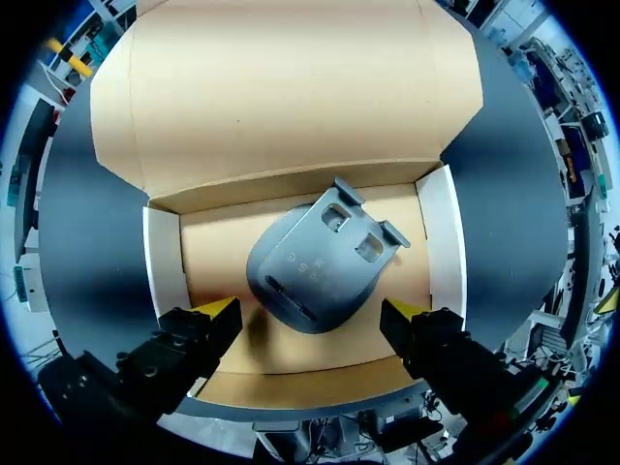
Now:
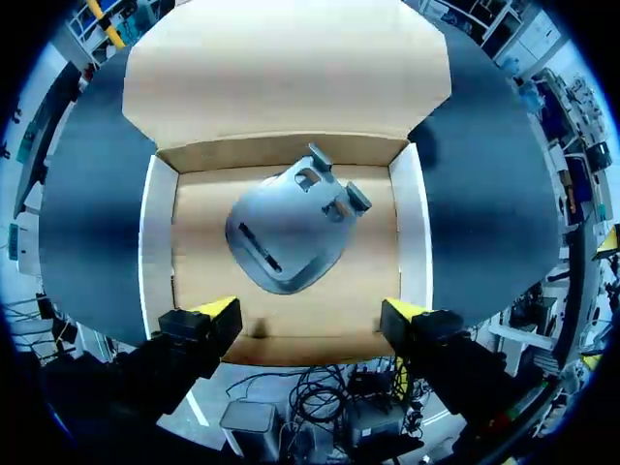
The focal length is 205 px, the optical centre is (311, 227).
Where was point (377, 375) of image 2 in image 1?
hidden
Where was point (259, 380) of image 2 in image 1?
hidden
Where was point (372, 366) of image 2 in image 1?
hidden
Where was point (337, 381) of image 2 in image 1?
hidden
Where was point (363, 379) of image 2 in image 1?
hidden
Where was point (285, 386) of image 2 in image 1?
hidden
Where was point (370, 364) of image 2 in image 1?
hidden
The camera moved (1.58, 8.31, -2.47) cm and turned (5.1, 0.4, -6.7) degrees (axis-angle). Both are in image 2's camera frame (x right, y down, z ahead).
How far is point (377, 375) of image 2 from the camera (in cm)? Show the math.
Match in image 1: hidden, so can't triangulate
Depth ~ 71.6 cm
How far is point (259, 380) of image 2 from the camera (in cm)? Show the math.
Match in image 1: hidden, so can't triangulate
Depth ~ 70.7 cm
